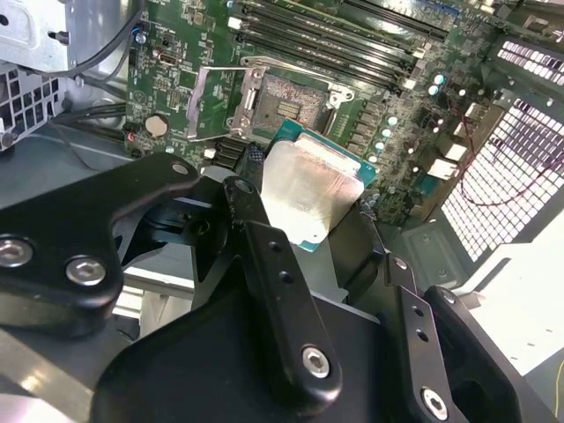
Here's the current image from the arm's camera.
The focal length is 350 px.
the depth at the surface at [455, 121]?
~31.0 cm
When you look at this picture and think about how far things are from the camera, which would you say is nearer, the surface at [221, 253] or the surface at [116, 158]?
The surface at [221, 253]
Any idea how far the surface at [17, 179] is from the surface at [346, 114]?
~28.1 cm
From where the camera sits, does the surface at [20, 122] lie nearer than the surface at [137, 185]? (Y/N)
N
For this image, is the surface at [346, 114] less than 50 cm away from the camera? (Y/N)
Y
Need depth of the surface at [17, 179] from the camera.
~27.5 cm
